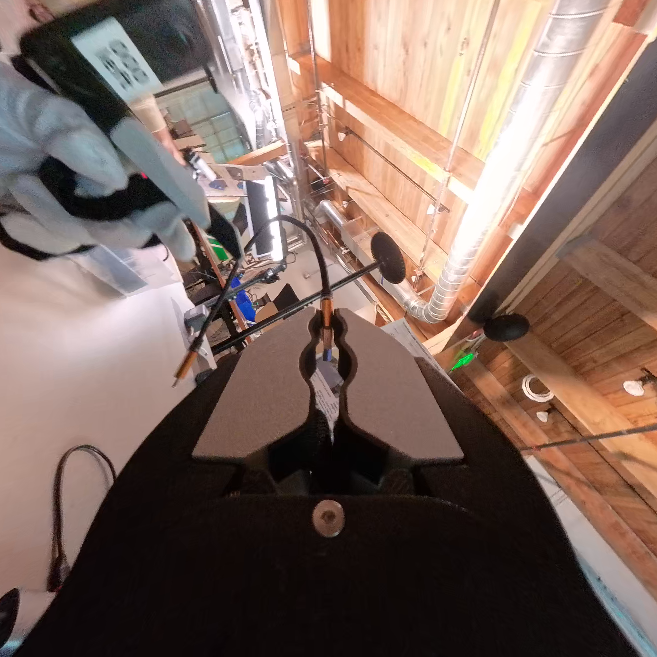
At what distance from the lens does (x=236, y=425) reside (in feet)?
0.23

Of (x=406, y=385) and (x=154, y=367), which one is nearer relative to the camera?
(x=406, y=385)

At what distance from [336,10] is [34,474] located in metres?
5.17

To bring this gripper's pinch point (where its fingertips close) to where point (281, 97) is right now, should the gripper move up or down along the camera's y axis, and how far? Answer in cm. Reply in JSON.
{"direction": "up", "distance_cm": 352.7}

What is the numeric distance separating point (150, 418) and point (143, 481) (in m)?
0.43

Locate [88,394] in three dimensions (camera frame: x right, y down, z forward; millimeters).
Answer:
(-281, 76, 322)

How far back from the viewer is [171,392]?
515 mm

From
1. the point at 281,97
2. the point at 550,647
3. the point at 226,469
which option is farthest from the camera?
the point at 281,97

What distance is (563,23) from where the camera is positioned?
3.933 feet

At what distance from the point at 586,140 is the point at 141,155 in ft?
5.41

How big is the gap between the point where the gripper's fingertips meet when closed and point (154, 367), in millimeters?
479

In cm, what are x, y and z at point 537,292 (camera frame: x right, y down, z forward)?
(216.1, -37.6, 284.7)

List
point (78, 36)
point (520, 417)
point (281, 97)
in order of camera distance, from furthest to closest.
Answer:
point (281, 97), point (520, 417), point (78, 36)

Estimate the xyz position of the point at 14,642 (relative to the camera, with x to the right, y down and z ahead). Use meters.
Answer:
(-0.179, 0.178, 0.157)

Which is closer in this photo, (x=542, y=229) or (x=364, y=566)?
(x=364, y=566)

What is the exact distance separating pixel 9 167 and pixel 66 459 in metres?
0.25

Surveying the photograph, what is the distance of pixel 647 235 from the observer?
189.1 centimetres

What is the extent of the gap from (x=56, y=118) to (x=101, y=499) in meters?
0.32

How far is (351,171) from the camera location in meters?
4.81

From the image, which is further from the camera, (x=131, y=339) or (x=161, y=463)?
(x=131, y=339)

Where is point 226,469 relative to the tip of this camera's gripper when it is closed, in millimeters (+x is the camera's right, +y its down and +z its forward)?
(-23, 40, -83)

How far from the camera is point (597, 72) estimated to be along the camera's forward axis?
1.73 meters

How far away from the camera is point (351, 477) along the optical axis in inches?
4.82

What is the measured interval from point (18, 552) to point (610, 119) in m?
1.86

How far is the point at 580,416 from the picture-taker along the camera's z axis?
270.1 cm

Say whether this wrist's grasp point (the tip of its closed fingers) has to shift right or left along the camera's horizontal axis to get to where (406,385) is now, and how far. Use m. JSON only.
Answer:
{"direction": "right", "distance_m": 0.024}

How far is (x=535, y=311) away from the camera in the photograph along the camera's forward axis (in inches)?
117.52
